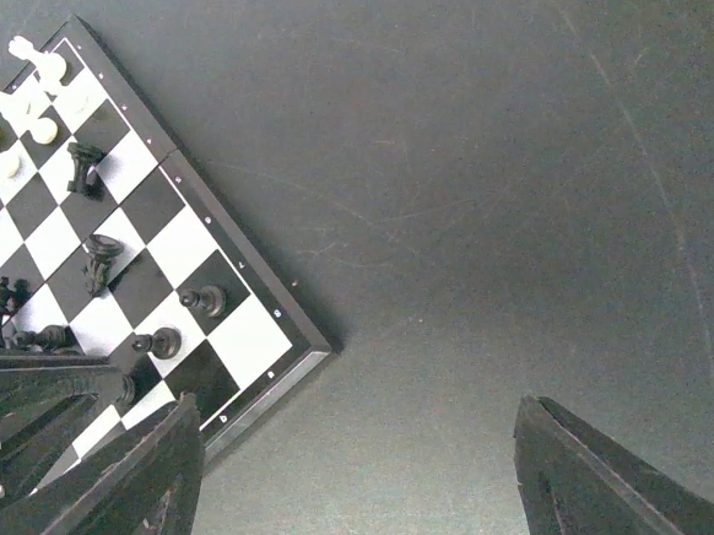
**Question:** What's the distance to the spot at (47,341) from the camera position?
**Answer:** 250 millimetres

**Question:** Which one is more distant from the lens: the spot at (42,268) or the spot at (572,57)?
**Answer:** the spot at (42,268)

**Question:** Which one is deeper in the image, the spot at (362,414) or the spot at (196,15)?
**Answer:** the spot at (196,15)

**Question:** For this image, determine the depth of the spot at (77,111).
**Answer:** 284 millimetres

